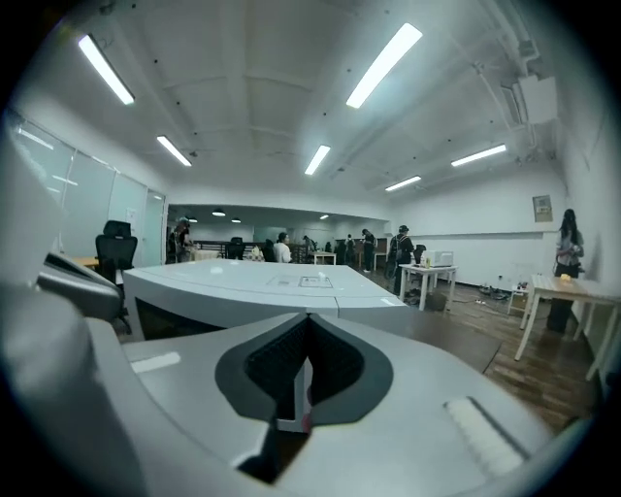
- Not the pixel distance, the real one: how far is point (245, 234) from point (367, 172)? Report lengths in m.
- 4.465 m
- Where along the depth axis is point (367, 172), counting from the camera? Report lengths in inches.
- 161.8 in
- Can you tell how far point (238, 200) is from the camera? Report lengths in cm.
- 405.2 cm
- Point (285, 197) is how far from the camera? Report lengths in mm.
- 4351 mm
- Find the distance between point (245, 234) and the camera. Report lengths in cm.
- 480.2 cm
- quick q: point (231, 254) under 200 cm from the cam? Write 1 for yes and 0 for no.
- 0
